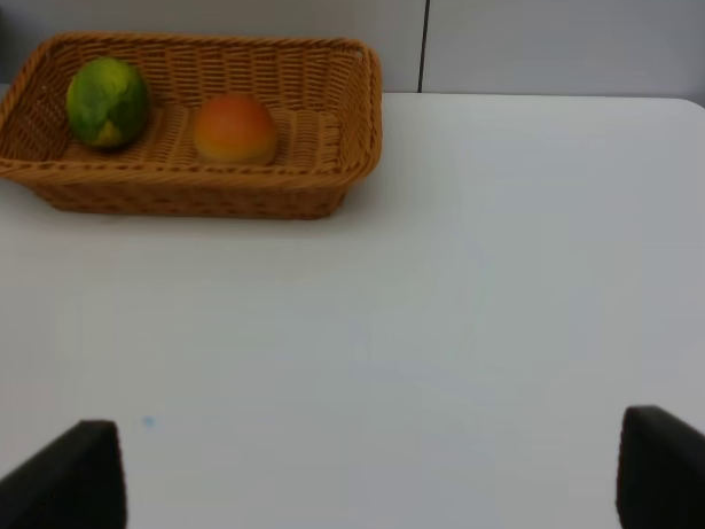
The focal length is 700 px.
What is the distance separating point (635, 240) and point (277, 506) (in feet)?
1.156

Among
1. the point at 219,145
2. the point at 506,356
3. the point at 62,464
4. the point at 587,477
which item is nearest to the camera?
the point at 62,464

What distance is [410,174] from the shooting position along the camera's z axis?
0.611m

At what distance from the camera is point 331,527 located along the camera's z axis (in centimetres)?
39.3

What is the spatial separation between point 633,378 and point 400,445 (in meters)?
0.167

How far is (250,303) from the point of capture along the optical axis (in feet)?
1.654

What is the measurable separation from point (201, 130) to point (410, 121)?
0.205 m

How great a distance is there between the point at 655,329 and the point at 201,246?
340mm

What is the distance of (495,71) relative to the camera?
685 millimetres

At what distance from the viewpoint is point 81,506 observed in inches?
4.07

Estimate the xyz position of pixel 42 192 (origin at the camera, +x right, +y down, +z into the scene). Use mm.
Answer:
(-233, -54, 531)

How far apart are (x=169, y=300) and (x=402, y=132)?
0.909ft

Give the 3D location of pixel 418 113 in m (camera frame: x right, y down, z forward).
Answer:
(0.064, -0.146, 0.677)

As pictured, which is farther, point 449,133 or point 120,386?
point 449,133

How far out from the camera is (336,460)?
16.57 inches

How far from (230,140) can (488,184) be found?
22.2 centimetres

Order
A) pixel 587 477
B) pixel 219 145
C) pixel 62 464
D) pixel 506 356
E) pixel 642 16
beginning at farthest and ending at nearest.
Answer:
pixel 642 16 → pixel 219 145 → pixel 506 356 → pixel 587 477 → pixel 62 464

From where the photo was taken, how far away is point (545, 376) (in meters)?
0.469

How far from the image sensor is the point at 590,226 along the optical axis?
0.574 metres

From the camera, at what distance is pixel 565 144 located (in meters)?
0.651

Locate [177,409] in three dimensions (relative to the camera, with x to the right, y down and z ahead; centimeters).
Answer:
(-11.1, 9.1, 44.2)

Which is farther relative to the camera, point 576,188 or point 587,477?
point 576,188
